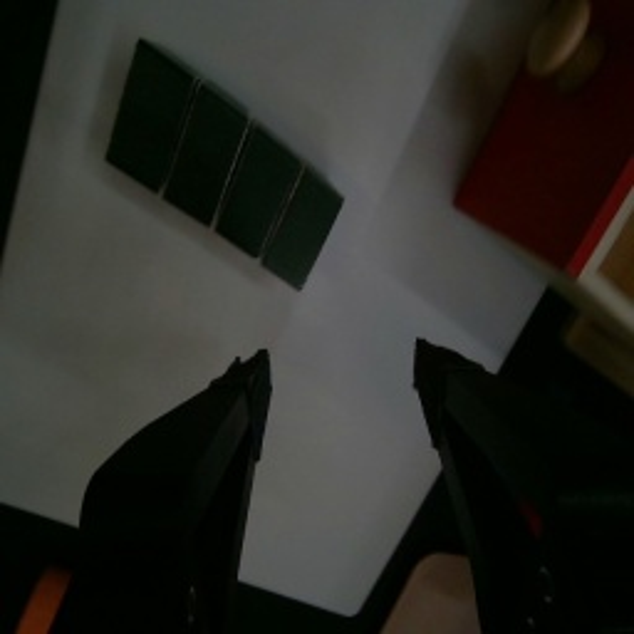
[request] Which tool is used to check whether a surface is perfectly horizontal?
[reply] A spirit level
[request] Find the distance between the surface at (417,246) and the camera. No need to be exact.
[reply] ~228 mm
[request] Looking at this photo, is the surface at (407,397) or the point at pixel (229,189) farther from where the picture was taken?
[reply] the surface at (407,397)
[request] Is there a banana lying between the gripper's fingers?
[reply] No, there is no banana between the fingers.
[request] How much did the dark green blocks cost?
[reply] Can't tell from the photo.
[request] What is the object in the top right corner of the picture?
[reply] It is a red drawer or box front with a round, light-coloured knob.
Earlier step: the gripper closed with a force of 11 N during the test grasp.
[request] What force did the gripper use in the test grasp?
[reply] The gripper used a force of 11 N.
